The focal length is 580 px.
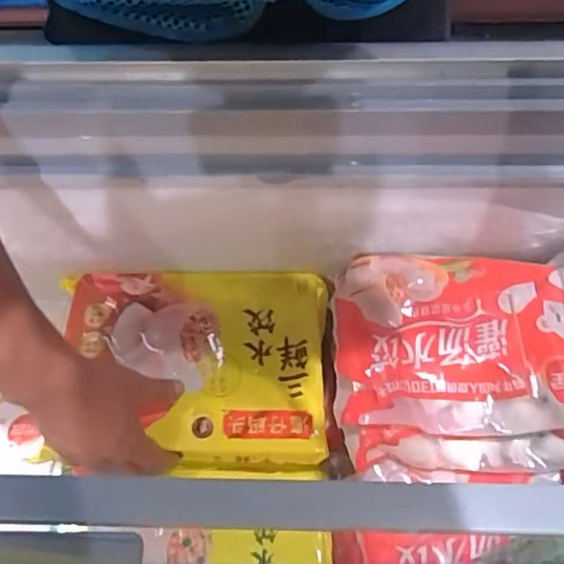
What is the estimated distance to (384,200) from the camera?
543 millimetres

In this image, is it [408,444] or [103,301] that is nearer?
[408,444]

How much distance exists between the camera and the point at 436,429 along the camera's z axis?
1.765 feet

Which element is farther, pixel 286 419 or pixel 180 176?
pixel 286 419

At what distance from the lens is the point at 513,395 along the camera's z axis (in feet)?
1.767

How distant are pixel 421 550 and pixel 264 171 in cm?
36.5

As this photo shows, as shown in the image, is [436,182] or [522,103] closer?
[522,103]

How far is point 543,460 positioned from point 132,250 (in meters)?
0.441

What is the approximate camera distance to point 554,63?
18.39 inches

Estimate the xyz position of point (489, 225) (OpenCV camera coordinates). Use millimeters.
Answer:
(197, -57, 570)

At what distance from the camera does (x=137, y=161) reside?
1.609 ft

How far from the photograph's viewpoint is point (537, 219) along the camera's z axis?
0.566 meters

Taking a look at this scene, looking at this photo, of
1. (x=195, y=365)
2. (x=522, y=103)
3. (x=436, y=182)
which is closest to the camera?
(x=522, y=103)

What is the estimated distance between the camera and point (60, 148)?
1.574ft

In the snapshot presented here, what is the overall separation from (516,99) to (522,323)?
0.205 metres

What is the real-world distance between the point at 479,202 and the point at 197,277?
11.81 inches

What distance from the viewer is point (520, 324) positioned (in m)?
0.552

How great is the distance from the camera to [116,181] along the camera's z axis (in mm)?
505

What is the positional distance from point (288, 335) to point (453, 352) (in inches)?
6.41

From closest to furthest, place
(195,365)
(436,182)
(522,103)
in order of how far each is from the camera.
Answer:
(522,103) → (436,182) → (195,365)

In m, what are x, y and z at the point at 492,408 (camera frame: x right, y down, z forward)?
(0.188, 0.112, 0.542)

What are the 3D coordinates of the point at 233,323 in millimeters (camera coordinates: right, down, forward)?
(-54, 42, 619)

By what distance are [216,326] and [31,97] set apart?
28.8 centimetres
